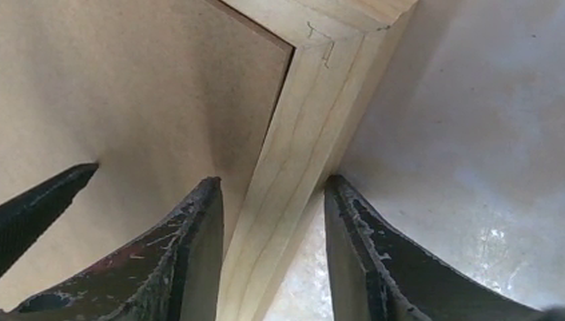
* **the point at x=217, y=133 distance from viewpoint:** 0.147 m.
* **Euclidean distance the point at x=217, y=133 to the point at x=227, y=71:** 0.021 m.
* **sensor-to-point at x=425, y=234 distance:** 0.143 m.
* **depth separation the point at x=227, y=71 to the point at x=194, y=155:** 0.028 m.
